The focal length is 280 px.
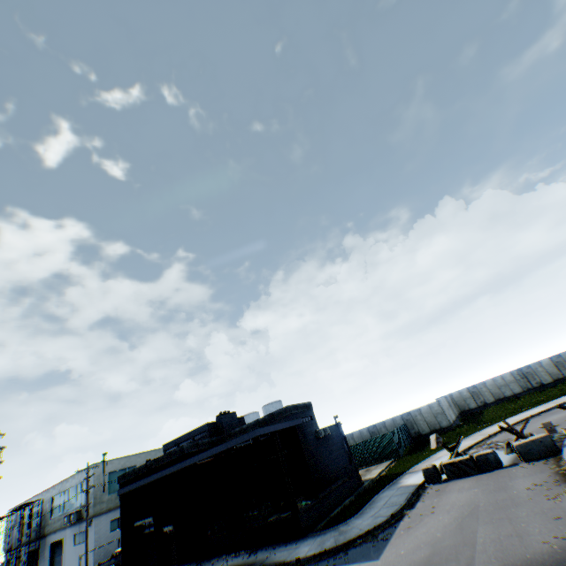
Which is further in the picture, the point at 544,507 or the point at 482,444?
the point at 482,444

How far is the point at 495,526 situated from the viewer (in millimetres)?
9977

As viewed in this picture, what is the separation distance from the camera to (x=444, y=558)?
9.26 m

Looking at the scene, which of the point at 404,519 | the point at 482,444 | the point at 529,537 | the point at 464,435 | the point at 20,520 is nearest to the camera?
the point at 529,537

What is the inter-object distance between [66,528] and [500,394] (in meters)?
58.5

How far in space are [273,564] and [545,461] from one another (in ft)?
47.2

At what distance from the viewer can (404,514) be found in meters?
14.2

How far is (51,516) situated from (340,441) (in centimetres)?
3904

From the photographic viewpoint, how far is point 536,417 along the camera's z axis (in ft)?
79.8

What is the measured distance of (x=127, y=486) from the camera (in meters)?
23.1

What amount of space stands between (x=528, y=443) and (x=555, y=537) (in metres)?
8.82

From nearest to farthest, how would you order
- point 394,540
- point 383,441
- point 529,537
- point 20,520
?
point 529,537 < point 394,540 < point 383,441 < point 20,520

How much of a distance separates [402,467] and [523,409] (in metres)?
15.4

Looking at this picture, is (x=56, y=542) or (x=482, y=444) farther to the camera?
(x=56, y=542)

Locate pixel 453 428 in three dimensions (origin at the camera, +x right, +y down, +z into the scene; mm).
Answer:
(19419, 16595, 32281)

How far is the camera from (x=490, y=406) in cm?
4069

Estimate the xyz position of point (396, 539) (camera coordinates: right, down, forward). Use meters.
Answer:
(4.77, 10.76, 11.89)

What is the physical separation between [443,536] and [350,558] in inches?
153

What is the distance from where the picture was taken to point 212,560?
18.0 meters

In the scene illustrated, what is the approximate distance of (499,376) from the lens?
4097 cm

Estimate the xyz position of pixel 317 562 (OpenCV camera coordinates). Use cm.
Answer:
(152, 1242, 1259)

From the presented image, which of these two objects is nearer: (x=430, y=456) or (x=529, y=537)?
(x=529, y=537)

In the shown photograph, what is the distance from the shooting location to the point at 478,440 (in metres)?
23.1
